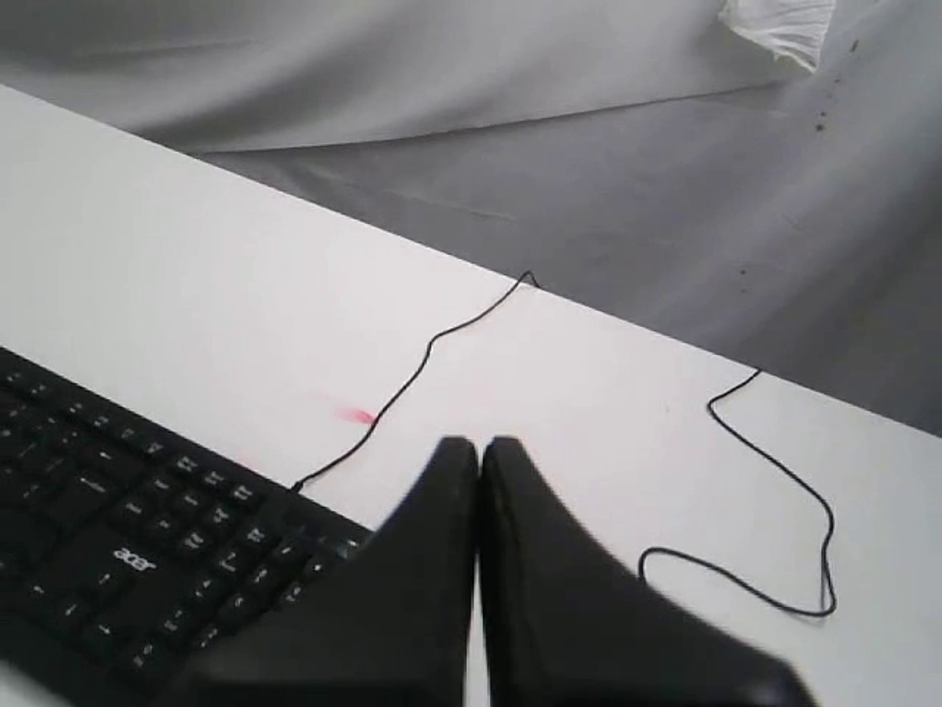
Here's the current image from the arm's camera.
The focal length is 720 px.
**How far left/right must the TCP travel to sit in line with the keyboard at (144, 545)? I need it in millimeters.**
Left by 161 mm

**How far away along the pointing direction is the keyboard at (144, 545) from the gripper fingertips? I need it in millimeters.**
205 mm

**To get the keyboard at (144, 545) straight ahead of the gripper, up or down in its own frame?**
Down

